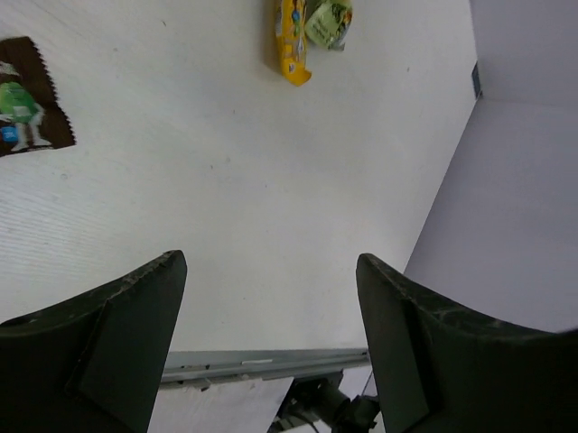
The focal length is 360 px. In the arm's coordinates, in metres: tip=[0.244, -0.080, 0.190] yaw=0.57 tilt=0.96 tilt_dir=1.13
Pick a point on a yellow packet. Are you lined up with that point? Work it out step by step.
Yellow packet: at (291, 37)
Going straight down, the gripper lands at: (89, 177)
Offset right in the image ≈ 0.177 m
Offset up in the image ≈ 0.093 m
Image right, in the arm's axes = (cos(yaw), sin(yaw)) = (cos(0.57), sin(0.57)) = (0.842, 0.540)
Image up, in the arm's axes = (-sin(yaw), cos(yaw)) = (-0.540, 0.842)
Move = offset right × image right + offset up × image up = 0.177 × (0.842, 0.540) + 0.093 × (-0.540, 0.842) = (0.099, 0.174) m
New position = tip + move = (0.244, -0.080) + (0.099, 0.174) = (0.343, 0.094) m
Length of the move = √(0.099² + 0.174²) = 0.200 m
Lined up (within 0.02 m)? 0.200 ≥ 0.02, so no
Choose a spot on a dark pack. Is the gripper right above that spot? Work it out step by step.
Dark pack: at (27, 108)
Going straight down, the gripper lands at: (89, 177)
Offset right in the image ≈ -0.031 m
Offset up in the image ≈ 0.053 m
Image right, in the arm's axes = (cos(yaw), sin(yaw)) = (cos(0.57), sin(0.57)) = (0.842, 0.540)
Image up, in the arm's axes = (-sin(yaw), cos(yaw)) = (-0.540, 0.842)
Move = offset right × image right + offset up × image up = -0.031 × (0.842, 0.540) + 0.053 × (-0.540, 0.842) = (-0.055, 0.028) m
New position = tip + move = (0.244, -0.080) + (-0.055, 0.028) = (0.189, -0.052) m
Length of the move = √((-0.055)² + 0.028²) = 0.062 m
Lined up (within 0.02 m)? 0.062 ≥ 0.02, so no
